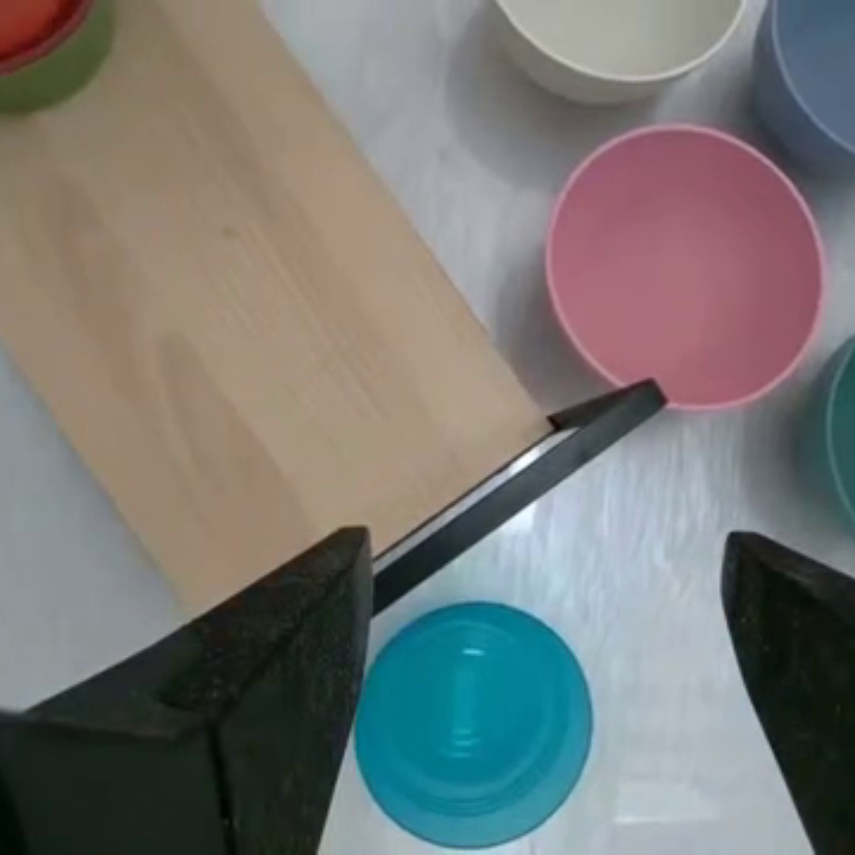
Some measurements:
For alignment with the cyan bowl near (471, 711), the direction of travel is left.
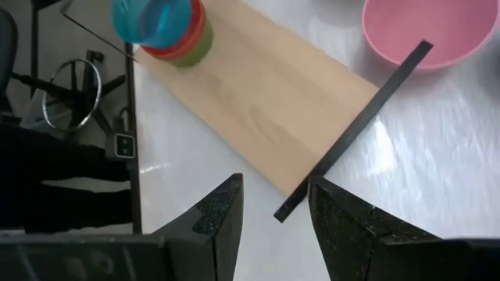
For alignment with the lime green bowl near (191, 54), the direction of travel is left.
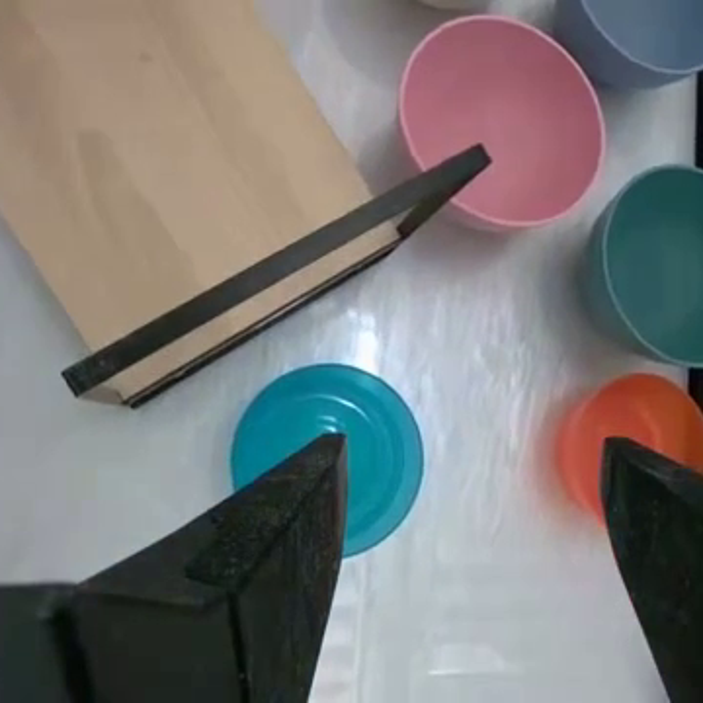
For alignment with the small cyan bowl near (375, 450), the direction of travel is left.
